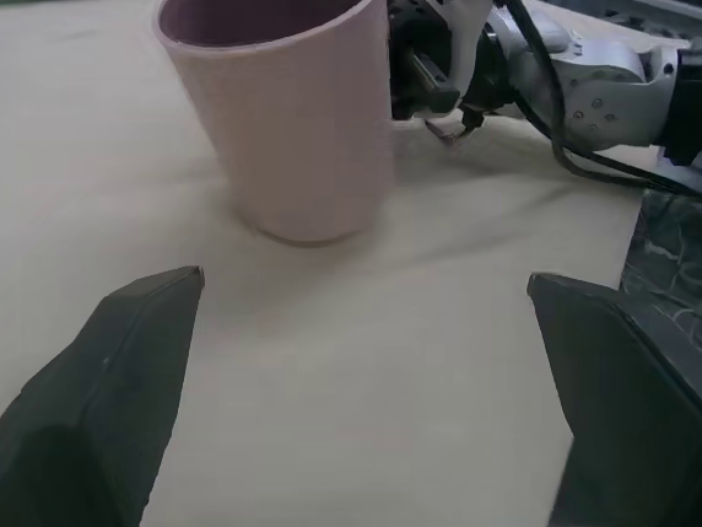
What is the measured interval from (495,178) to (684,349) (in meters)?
0.254

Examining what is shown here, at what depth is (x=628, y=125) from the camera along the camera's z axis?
29.0cm

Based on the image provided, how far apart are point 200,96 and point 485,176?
191mm

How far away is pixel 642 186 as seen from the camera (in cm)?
32.2

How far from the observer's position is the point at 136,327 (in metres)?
0.068

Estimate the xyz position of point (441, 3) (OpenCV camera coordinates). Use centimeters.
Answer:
(4.5, -12.9, 23.9)

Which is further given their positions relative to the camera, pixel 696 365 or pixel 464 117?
pixel 464 117

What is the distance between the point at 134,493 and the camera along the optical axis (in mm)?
68

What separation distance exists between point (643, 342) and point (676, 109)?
0.910 feet

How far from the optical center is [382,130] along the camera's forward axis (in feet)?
0.704

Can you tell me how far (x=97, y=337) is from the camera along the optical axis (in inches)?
2.56

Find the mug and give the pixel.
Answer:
(287,96)

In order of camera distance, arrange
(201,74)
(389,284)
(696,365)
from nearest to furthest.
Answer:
(696,365)
(201,74)
(389,284)

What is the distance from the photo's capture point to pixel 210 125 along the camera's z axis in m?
0.192

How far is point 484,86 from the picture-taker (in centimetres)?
28.1

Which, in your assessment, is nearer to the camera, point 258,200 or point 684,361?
point 684,361

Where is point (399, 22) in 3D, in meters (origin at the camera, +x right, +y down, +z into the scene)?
(0.024, -0.119, 0.236)
